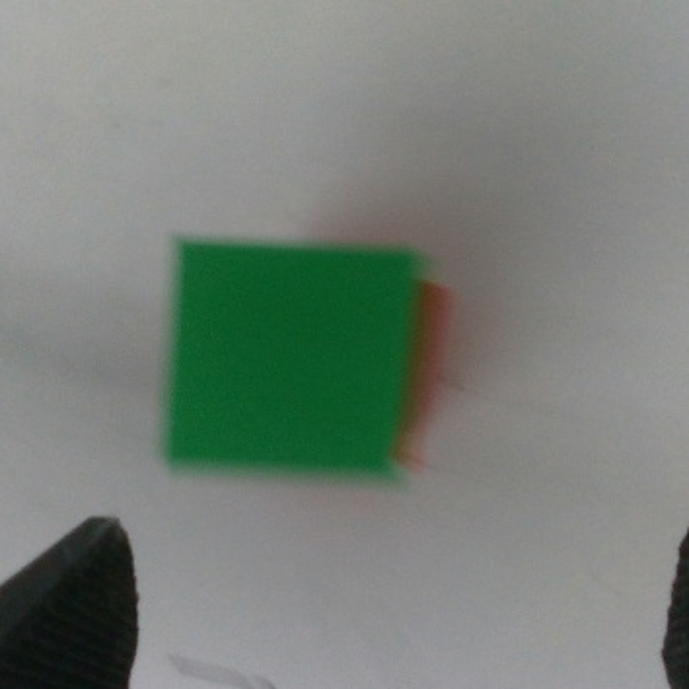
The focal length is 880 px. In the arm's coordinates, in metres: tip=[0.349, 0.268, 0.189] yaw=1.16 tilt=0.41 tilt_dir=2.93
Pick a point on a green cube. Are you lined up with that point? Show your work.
Green cube: pixel (292, 312)
Spot straight below the gripper: (418, 483)
Error right in the image ≈ -0.022 m
Error up in the image ≈ 0.042 m
Image right, in the arm's axes = (cos(yaw), sin(yaw)) = (cos(1.16), sin(1.16)) = (0.399, 0.917)
Image up, in the arm's axes = (-sin(yaw), cos(yaw)) = (-0.917, 0.399)
Move = error right · image right + error up · image up = -0.022 · (0.399, 0.917) + 0.042 · (-0.917, 0.399) = (-0.047, -0.003) m
New position = tip + move = (0.349, 0.268) + (-0.047, -0.003) = (0.302, 0.265) m
Distance to move = √((-0.047)² + (-0.003)²) = 0.047 m
Lined up (within 0.02 m)? 0.047 ≥ 0.02, so no
